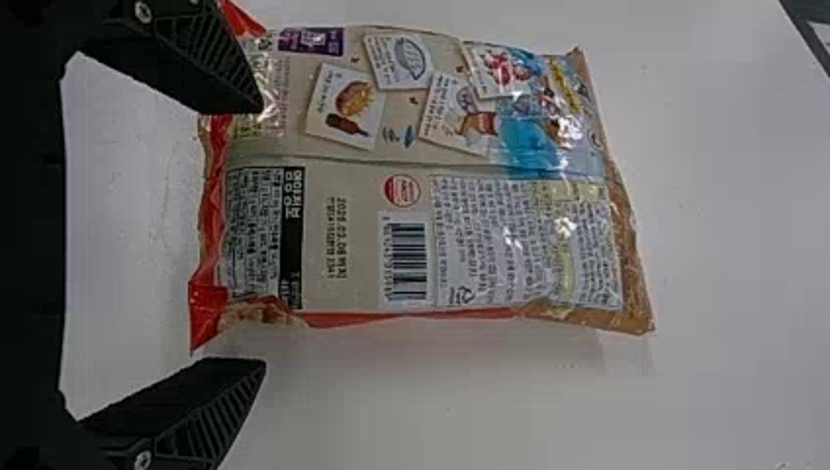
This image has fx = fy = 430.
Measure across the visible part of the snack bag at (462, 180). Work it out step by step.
Real span: about 20.1 cm
Opposite edges: (206, 189), (619, 176)
Span in the image = sqrt((619 - 206)^2 + (189 - 176)^2) = 413 px
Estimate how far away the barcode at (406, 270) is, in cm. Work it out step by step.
Real span: about 3.5 cm
Opposite edges: (406, 220), (406, 304)
Span in the image = 304 - 220 = 84 px
Distance from the camera = focal length * real span / span in the image = 430 * 3.5 / 84 = 17.9 cm
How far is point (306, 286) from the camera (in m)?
0.165
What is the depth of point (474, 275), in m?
0.177
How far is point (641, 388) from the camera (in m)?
0.213
